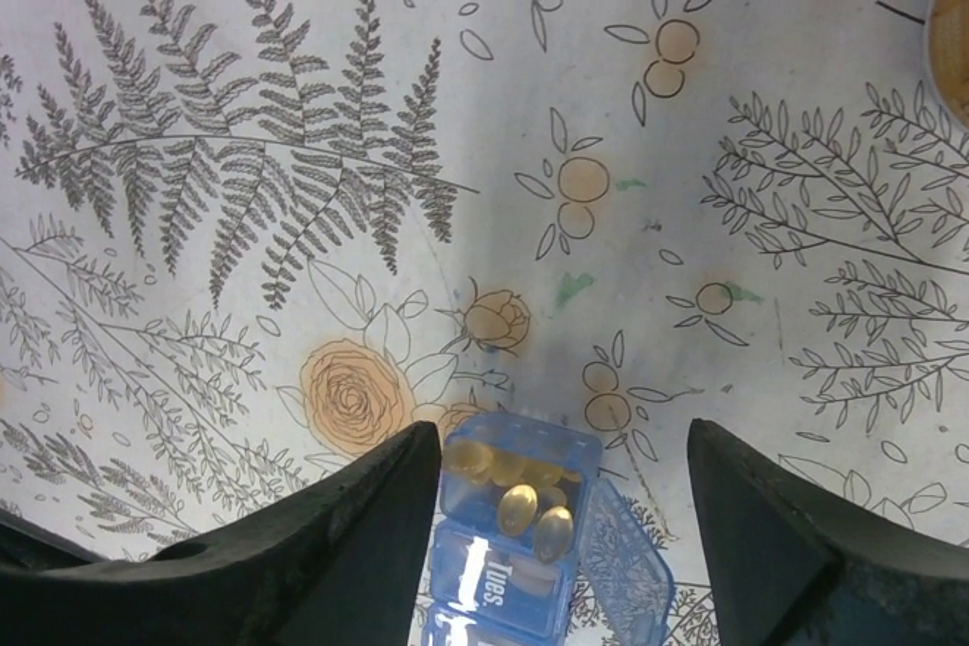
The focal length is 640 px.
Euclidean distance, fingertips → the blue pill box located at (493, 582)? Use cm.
Close to 5.0cm.
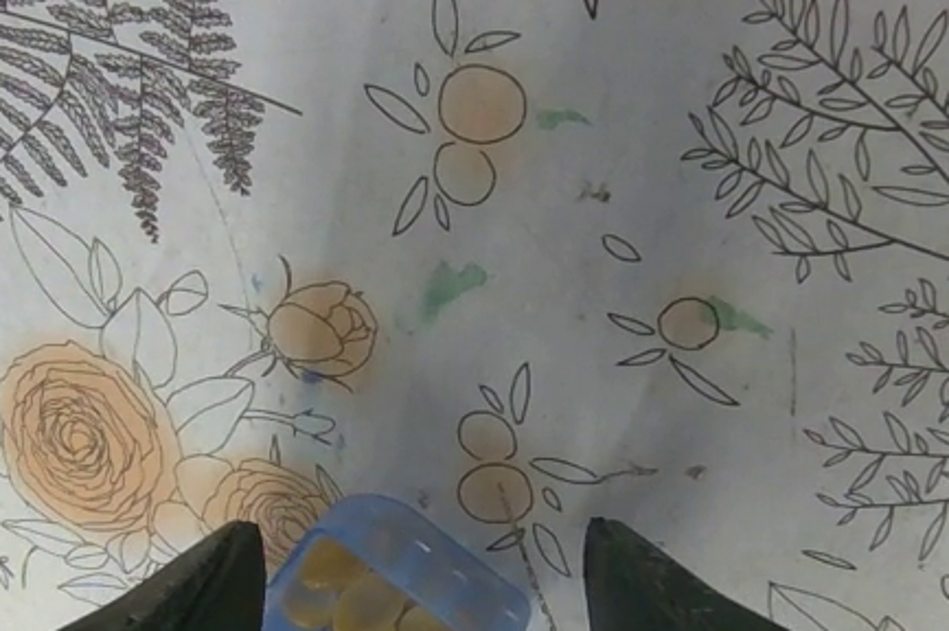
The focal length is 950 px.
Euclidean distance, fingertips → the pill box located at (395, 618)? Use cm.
Close to 1.3cm.
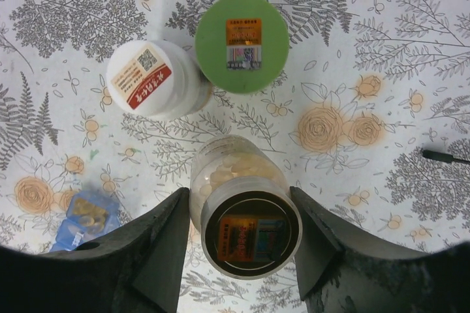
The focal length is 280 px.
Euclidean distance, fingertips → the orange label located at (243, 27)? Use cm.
Close to 8.6cm.
